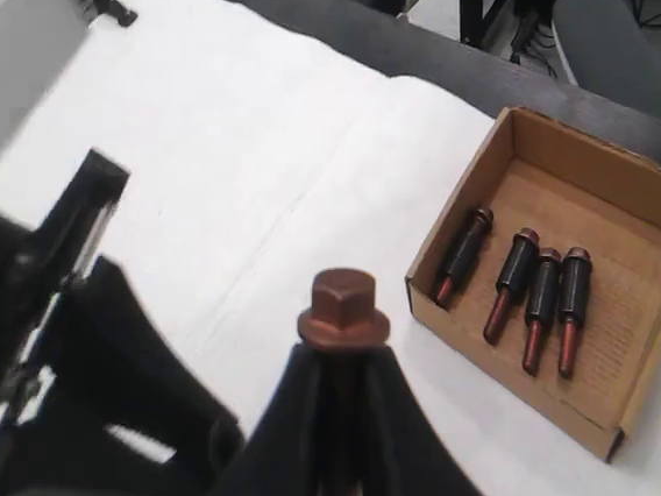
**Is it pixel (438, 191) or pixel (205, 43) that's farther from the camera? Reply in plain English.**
Pixel (205, 43).

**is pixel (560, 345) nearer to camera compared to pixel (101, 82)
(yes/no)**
yes

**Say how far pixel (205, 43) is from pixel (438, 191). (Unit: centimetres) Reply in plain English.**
About 31.3 cm apart.

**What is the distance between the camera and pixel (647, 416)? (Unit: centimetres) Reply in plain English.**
Somewhere near 31.3 cm.

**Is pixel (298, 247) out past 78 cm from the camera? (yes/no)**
no

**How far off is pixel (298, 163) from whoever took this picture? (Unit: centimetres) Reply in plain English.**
I'd estimate 46.6 cm.

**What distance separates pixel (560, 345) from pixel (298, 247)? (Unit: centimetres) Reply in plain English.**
Close to 19.0 cm.

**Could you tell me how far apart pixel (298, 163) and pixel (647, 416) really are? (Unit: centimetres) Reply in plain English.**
My estimate is 29.8 cm.

